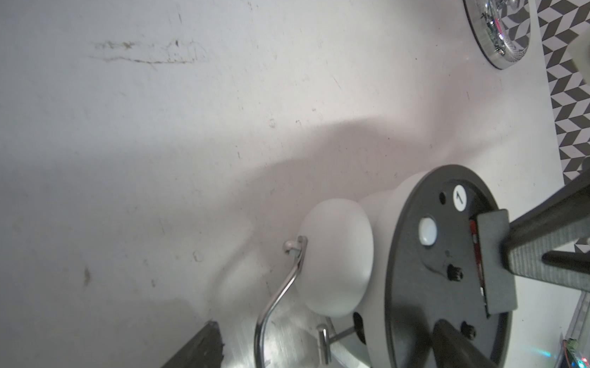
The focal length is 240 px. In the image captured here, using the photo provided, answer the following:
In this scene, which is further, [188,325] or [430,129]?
[430,129]

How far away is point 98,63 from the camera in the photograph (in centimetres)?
9.8

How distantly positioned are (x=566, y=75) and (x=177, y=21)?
0.63 metres

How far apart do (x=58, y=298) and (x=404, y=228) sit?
129 mm

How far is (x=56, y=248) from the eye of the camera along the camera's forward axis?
8.6 centimetres

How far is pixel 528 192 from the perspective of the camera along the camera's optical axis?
0.32 m

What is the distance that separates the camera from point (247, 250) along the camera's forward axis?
118mm

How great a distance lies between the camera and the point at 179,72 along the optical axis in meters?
0.11

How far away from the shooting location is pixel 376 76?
0.18 m

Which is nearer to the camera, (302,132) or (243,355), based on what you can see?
(243,355)

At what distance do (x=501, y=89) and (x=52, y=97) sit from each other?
442 millimetres

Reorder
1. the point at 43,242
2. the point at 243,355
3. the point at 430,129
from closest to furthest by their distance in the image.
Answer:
the point at 43,242
the point at 243,355
the point at 430,129

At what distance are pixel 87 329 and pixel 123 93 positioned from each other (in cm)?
8.4

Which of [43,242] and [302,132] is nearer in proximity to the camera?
[43,242]

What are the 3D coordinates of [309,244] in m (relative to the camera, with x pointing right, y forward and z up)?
(0.007, 0.108, -0.026)

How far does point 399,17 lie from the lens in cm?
20.7

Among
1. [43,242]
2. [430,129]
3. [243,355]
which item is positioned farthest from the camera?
[430,129]

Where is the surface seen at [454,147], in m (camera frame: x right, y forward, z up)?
(0.165, 0.237, 0.035)

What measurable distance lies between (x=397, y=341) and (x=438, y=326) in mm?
16

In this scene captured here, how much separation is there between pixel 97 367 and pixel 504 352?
19.5 centimetres

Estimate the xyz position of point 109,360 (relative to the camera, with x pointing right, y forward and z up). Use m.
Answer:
(-0.067, 0.088, -0.060)

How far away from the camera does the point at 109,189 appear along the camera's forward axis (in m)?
0.10

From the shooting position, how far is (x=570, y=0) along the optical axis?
382 millimetres
